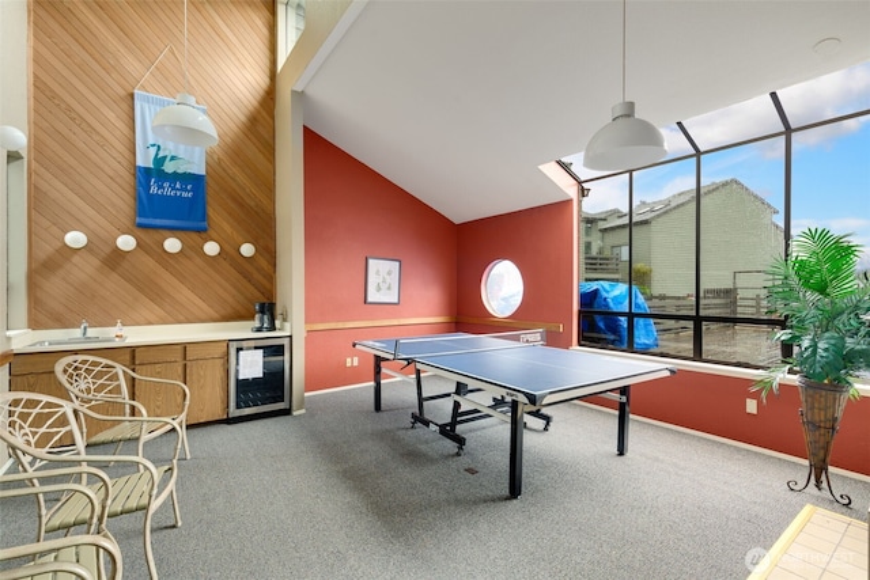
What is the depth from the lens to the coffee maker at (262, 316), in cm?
431.2
